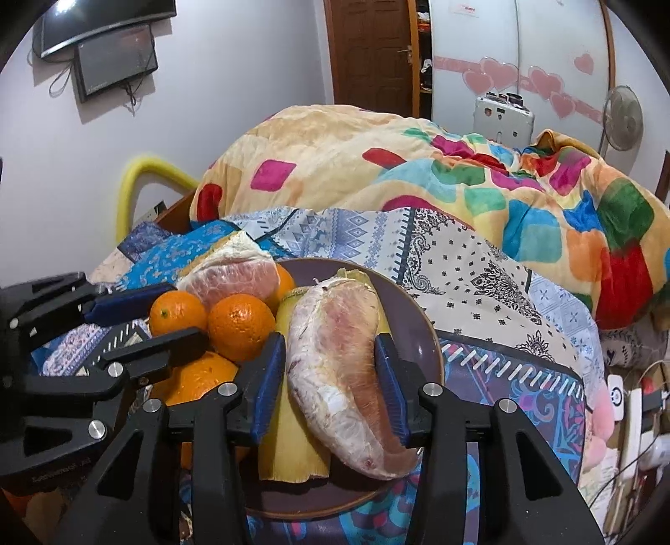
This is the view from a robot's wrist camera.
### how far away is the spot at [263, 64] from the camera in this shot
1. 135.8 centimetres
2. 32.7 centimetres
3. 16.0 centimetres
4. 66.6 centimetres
1

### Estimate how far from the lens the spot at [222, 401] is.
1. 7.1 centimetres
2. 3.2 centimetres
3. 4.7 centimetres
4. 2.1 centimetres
1

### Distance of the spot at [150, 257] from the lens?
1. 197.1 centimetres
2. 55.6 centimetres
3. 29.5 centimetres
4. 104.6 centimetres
3

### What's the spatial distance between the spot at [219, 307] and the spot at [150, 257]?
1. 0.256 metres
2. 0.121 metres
1

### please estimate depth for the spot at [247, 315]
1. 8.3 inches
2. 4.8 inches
2

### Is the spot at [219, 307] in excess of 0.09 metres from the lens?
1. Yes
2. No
1

